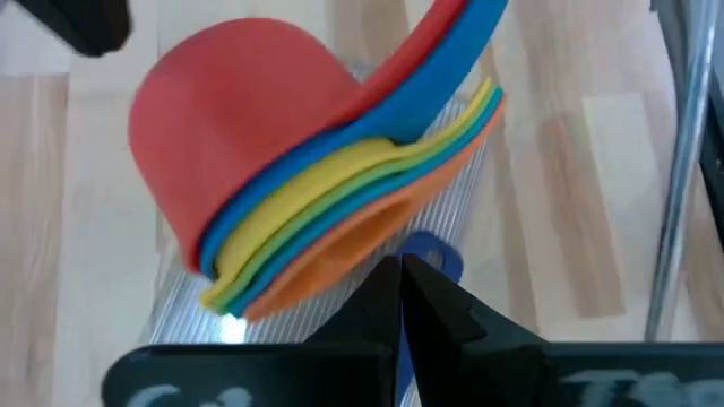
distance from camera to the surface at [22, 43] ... 7.5 inches
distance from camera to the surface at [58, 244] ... 6.8 inches
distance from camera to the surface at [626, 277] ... 6.9 inches
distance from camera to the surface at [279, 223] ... 3.6 inches
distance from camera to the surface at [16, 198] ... 6.9 inches
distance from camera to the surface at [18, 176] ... 7.0 inches
